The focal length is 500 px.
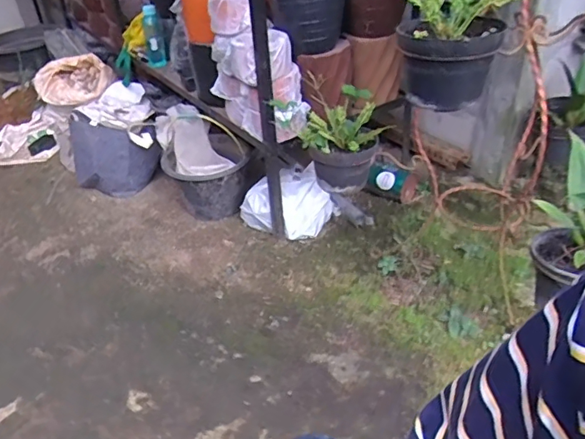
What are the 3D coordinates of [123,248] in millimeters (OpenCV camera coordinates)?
(-538, 93, 1553)

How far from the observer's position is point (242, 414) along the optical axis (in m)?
1.029

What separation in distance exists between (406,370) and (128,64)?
166.8 cm

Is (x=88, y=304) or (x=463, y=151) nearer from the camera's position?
(x=88, y=304)

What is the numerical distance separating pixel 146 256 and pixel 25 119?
1312 mm

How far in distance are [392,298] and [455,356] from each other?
23.8cm

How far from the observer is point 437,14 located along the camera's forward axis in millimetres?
831

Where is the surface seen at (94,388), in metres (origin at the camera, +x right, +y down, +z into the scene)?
(-0.453, 0.387, 1.100)

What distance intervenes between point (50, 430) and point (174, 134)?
915 mm

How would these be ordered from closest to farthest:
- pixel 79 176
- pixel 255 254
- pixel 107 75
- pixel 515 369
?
pixel 515 369 < pixel 255 254 < pixel 79 176 < pixel 107 75

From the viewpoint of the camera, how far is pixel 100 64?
2209 mm

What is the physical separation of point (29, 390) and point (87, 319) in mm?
235

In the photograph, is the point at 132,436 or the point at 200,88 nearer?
the point at 132,436

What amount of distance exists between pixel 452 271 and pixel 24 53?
2268mm

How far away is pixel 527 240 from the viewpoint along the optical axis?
1.510 metres

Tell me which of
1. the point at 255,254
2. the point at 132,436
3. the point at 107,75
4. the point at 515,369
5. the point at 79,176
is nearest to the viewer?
the point at 515,369

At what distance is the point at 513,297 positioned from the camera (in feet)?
4.244

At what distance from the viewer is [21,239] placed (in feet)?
5.326

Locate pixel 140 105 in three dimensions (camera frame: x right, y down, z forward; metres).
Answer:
(-0.643, -0.479, 2.100)

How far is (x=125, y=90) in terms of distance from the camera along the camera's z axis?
210.9cm

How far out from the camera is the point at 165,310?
1286mm

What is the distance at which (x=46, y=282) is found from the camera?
1.419m

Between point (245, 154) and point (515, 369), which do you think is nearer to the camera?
point (515, 369)
